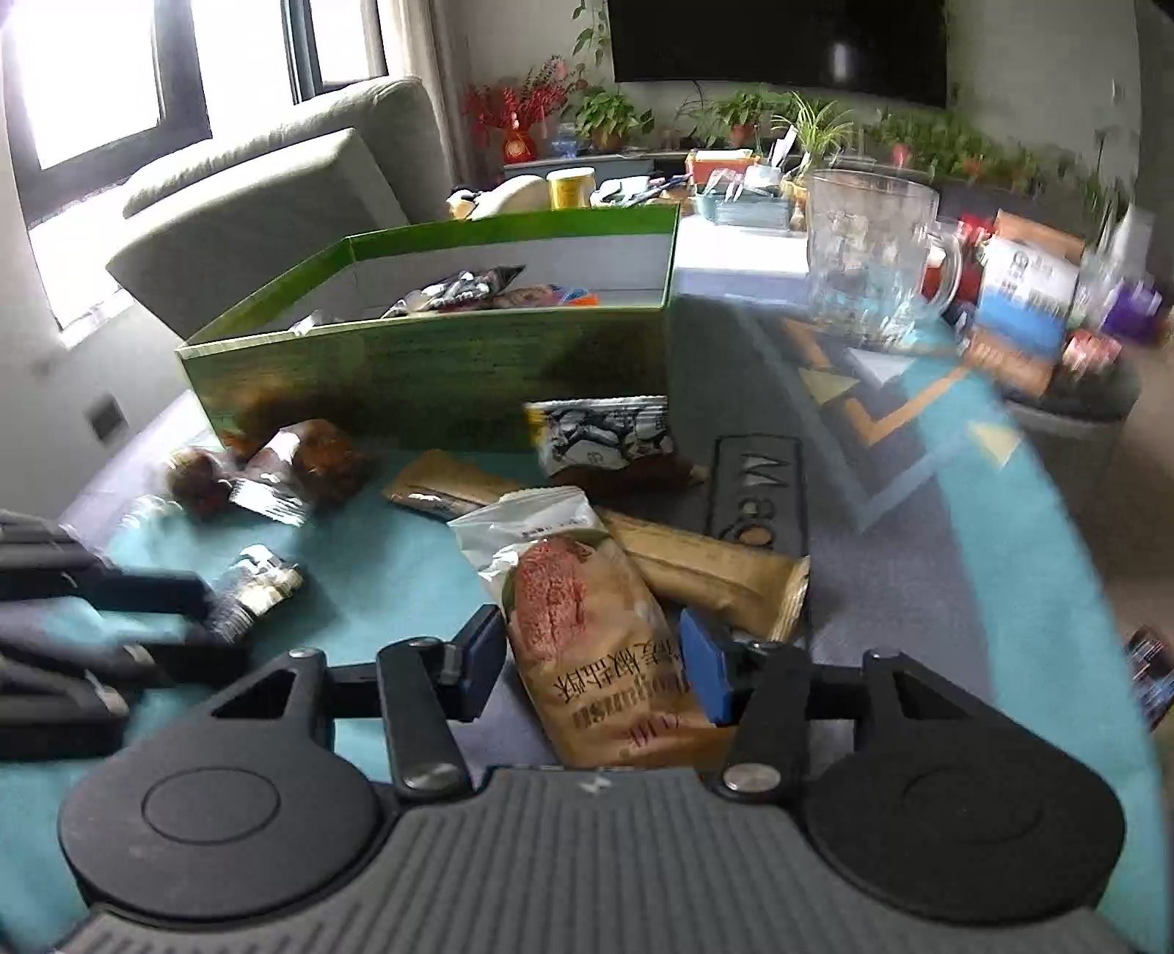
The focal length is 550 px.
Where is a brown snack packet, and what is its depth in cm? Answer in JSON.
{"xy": [596, 654], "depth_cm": 12.2}
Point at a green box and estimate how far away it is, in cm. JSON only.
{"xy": [450, 382], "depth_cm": 22.7}
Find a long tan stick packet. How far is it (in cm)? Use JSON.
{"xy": [756, 591], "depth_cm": 16.3}
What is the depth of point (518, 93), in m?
2.044
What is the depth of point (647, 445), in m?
0.183
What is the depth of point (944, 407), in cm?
24.4
